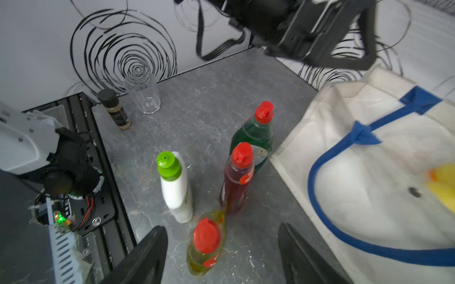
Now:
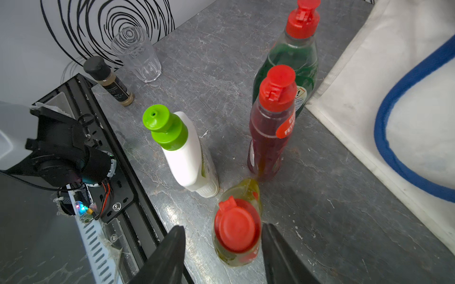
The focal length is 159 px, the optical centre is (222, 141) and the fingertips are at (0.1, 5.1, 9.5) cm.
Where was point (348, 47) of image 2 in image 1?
[294, 129]
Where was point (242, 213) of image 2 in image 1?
[212, 228]
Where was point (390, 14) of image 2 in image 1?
[314, 119]
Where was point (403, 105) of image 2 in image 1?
[322, 174]
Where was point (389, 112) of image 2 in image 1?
[314, 177]
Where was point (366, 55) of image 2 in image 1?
[304, 137]
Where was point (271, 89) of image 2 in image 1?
[238, 156]
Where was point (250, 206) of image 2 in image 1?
[217, 227]
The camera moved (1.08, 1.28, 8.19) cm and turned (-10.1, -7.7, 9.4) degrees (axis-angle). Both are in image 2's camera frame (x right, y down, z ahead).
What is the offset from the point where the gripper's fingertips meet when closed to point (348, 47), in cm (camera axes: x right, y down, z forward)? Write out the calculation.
Match in image 1: (294, 129)
Lens distortion: small, but non-square pixels can throw off triangulation
Depth by eye ~ 21.4 cm
Right of the camera ~ 17.0 cm
Down from the camera ~ -11.8 cm
From the fingertips = (right, down, depth) - fingertips = (17.0, -11.8, 21.4) - (0.1, 5.1, 9.5) = (16.9, -16.9, 11.9) cm
Between the fingers? no
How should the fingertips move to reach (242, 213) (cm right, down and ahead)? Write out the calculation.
Match in image 1: (212, 228)
Lens distortion: small, but non-square pixels can throw off triangulation
Depth by eye ~ 9.2 cm
Right of the camera ~ 1.2 cm
Down from the camera ~ 3.9 cm
From the fingertips = (right, down, depth) - fingertips = (1.2, 3.9, 9.2) - (0.1, 5.1, 9.5) = (1.1, -1.2, -0.3) cm
Between the fingers? maybe
